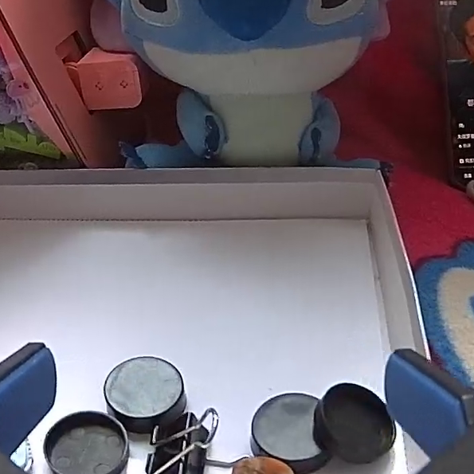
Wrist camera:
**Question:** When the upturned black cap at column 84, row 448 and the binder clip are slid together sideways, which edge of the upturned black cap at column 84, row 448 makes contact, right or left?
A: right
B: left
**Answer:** A

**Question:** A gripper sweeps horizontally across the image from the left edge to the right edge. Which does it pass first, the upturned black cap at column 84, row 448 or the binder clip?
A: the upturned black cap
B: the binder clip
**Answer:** A

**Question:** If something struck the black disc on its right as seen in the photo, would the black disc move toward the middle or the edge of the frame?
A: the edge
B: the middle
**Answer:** A

